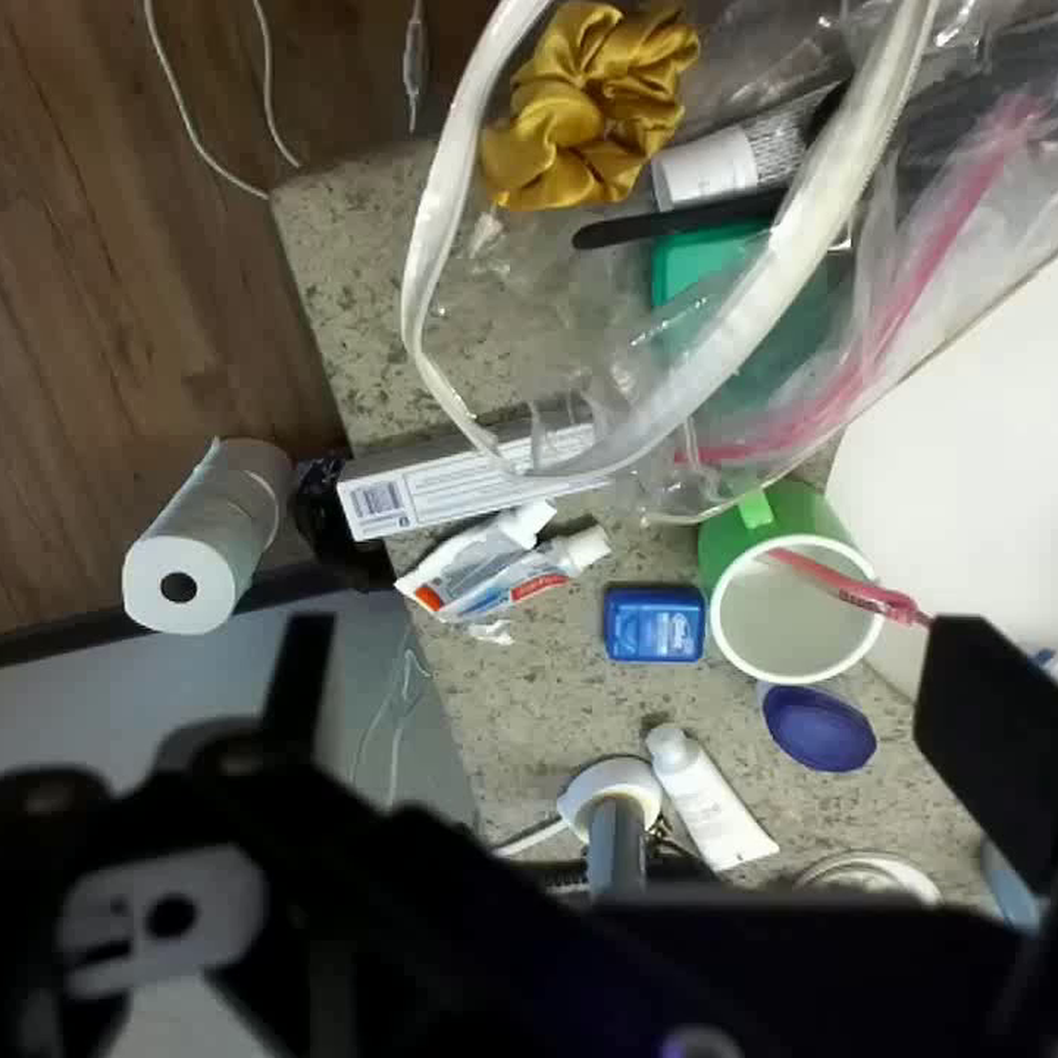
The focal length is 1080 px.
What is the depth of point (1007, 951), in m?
0.088
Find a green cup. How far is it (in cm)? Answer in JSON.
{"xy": [791, 634], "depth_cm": 50.6}
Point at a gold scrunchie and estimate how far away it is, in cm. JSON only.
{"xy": [595, 108], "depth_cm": 40.8}
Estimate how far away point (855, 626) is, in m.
0.496
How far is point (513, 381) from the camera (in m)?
0.545
